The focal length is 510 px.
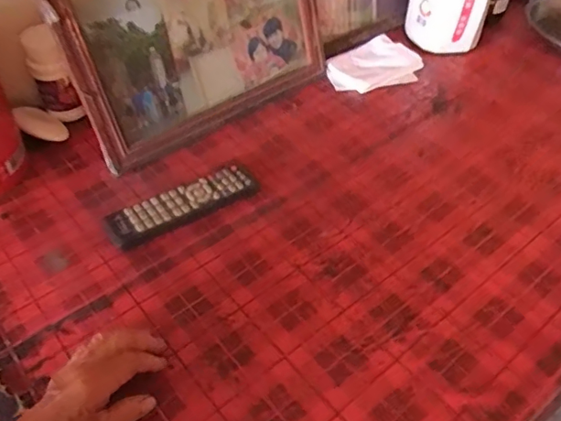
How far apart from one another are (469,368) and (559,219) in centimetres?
25.9

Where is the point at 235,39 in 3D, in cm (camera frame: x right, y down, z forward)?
(-6.3, -23.9, 71.9)

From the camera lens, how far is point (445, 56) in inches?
35.00

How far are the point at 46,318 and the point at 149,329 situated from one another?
0.347 ft

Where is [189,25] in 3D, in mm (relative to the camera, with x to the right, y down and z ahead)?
(-117, -240, 666)

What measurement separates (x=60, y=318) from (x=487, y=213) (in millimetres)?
496

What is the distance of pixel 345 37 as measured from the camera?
88.2 centimetres

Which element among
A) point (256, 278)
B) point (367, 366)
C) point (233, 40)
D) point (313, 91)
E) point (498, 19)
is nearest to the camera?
point (367, 366)

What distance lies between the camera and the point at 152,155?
673 millimetres

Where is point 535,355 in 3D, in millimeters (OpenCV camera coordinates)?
(241, 137, 486)

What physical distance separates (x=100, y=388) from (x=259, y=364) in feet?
0.47

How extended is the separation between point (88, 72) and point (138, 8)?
99mm

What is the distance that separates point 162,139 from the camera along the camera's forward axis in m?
0.68

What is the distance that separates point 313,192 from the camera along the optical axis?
65.3 cm

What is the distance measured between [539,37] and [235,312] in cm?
79.2

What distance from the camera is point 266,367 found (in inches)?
18.60

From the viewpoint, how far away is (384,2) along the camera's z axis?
91.9 cm

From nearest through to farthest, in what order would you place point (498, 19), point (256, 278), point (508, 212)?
point (256, 278) → point (508, 212) → point (498, 19)

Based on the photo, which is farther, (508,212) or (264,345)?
(508,212)

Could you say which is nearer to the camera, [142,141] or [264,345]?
[264,345]

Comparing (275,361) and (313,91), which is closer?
(275,361)

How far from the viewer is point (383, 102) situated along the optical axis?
0.78 m

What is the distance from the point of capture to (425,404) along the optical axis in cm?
45.1
